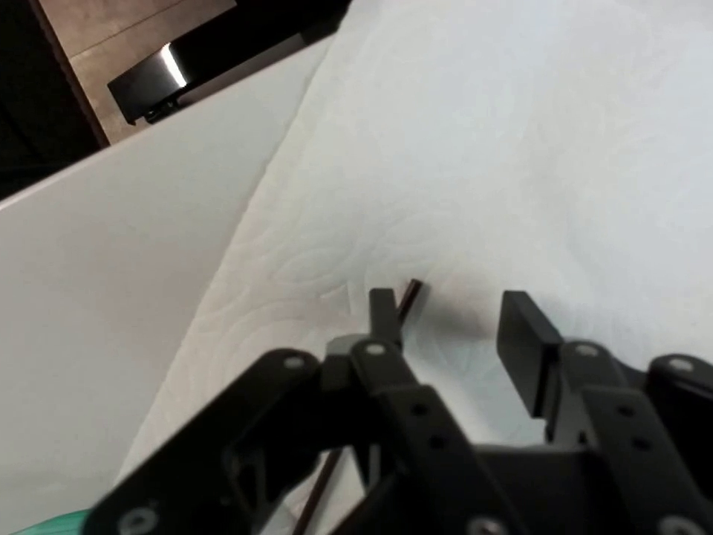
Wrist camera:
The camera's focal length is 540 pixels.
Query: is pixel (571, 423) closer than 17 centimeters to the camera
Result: Yes
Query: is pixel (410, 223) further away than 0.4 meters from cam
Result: No
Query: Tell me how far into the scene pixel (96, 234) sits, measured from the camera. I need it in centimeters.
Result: Its depth is about 18.2 centimeters.
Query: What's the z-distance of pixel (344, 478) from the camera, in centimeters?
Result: The depth is 18.8 centimeters.
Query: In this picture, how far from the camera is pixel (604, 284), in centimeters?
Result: It's about 18.0 centimeters away.
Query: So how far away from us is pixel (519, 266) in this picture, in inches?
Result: The camera is 7.1 inches from pixel (519, 266).
